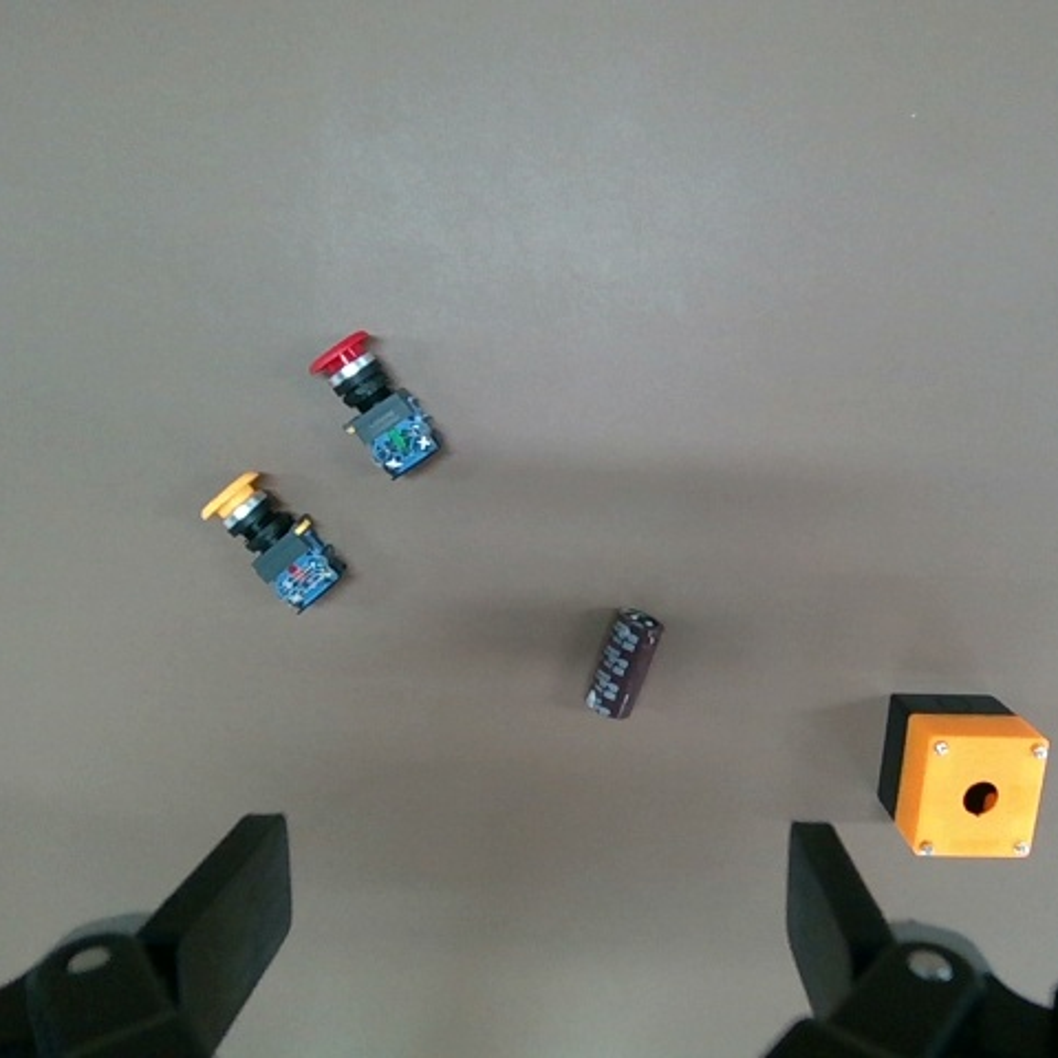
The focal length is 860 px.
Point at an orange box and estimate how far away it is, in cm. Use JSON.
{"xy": [962, 776], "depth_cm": 49.6}
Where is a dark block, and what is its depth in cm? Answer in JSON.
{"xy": [622, 662], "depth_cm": 51.0}
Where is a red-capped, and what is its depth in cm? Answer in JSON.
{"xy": [375, 402], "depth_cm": 47.5}
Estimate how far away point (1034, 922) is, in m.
0.593
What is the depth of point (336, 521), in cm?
50.7
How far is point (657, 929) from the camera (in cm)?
58.1
